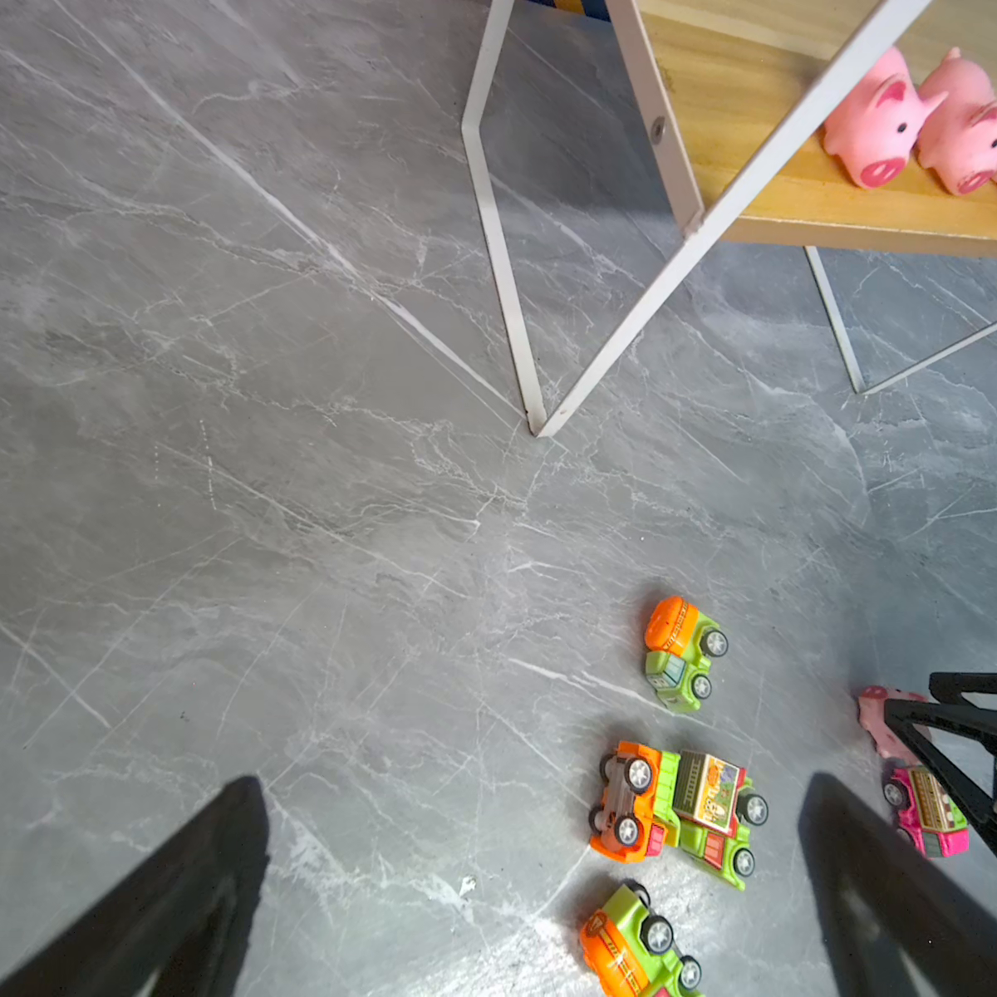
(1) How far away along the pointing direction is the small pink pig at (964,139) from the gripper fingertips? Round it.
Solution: About 19 cm
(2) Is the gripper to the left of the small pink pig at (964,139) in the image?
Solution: Yes
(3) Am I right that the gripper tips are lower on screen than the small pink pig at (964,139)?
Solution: Yes
